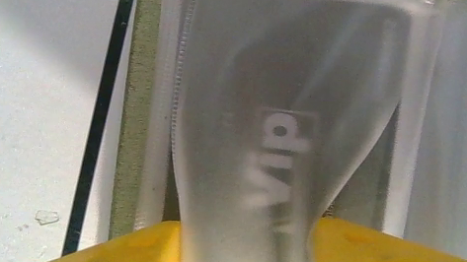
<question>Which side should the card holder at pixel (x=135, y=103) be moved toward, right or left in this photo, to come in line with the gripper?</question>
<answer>right</answer>
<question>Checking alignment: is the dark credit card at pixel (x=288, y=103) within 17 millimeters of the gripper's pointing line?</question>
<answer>no</answer>
